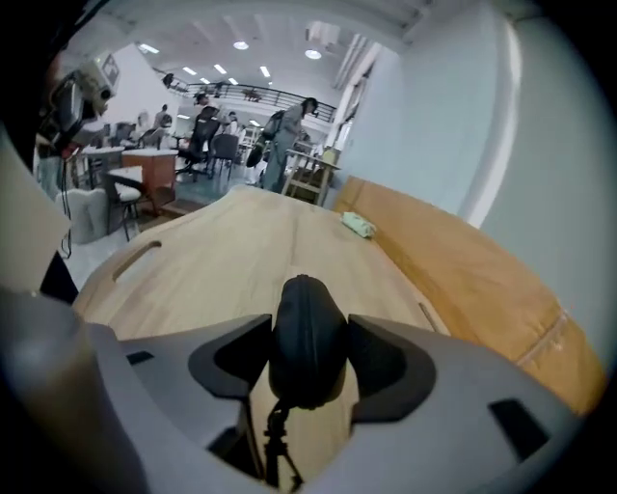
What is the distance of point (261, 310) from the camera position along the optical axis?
202mm

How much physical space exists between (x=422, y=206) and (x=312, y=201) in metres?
2.08

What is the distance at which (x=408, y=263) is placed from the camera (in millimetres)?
486

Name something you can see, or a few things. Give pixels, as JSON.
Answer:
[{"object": "glasses case", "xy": [307, 332]}]

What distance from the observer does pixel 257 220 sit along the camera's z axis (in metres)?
0.43

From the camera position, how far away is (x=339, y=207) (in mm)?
1310

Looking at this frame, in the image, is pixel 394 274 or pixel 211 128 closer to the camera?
pixel 394 274

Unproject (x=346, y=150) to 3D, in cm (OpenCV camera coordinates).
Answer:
(57.1, -137.5, 191.5)

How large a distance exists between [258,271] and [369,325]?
22.4 cm

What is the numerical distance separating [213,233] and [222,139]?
7.268ft

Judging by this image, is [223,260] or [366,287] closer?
[223,260]

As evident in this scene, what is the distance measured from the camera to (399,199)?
24.65 inches

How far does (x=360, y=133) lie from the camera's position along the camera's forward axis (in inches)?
61.44

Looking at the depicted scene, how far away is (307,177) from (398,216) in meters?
1.70

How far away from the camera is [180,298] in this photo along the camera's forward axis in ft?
0.53

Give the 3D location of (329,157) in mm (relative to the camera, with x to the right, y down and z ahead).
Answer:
(234, -943, 1479)

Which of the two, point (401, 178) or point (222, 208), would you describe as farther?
point (401, 178)

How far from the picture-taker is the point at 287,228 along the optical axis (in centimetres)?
45.9
